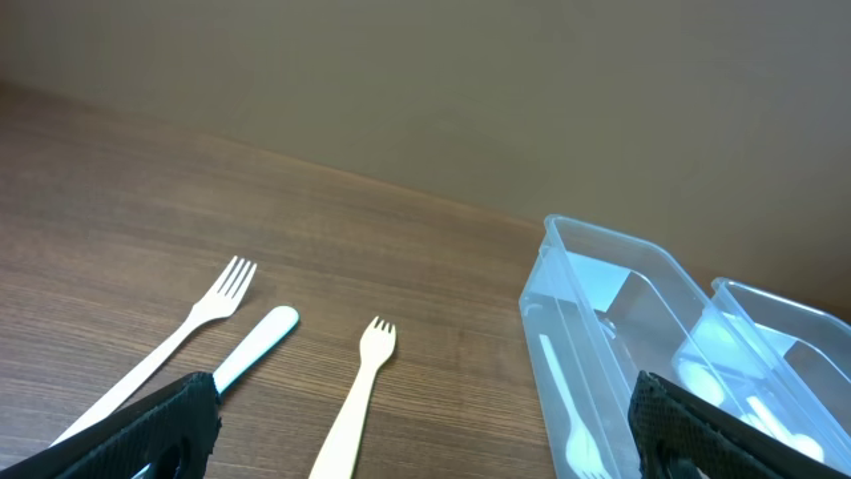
Sideways, where's the white fork located at 217,305 compared to the fingertips? Reply in plain English.

In the left-right direction, the white fork located at 217,305 is displaced from the claw by 159 millimeters left.

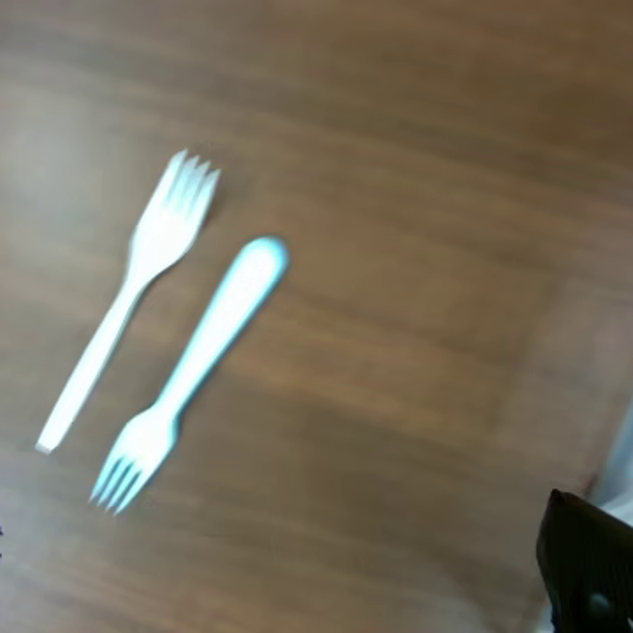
Sideways, where's the light blue utensil handle located at 259,266 compared to the fingertips? Reply in plain English.

In the left-right direction, the light blue utensil handle located at 259,266 is displaced from the claw by 5 millimeters left.

